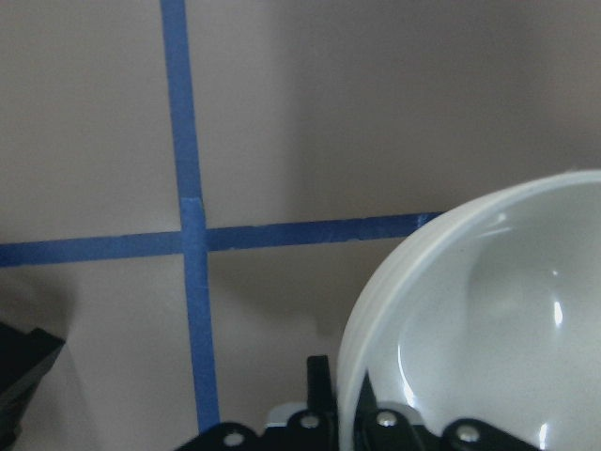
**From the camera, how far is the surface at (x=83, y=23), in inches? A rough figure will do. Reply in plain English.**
In this image, the depth of the surface at (x=83, y=23) is roughly 7 in.

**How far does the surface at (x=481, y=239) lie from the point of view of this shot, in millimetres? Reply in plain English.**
In camera coordinates, the surface at (x=481, y=239) has a depth of 172 mm.

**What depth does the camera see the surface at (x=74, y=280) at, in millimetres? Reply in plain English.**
Looking through the camera, the surface at (x=74, y=280) is about 191 mm away.

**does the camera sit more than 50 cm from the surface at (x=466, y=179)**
No.

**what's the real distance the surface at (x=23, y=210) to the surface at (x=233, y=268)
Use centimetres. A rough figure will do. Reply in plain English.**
The actual distance between the surface at (x=23, y=210) and the surface at (x=233, y=268) is close to 9 cm.

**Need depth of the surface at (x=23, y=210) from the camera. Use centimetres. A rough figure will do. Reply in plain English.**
The surface at (x=23, y=210) has a depth from the camera of 19 cm.

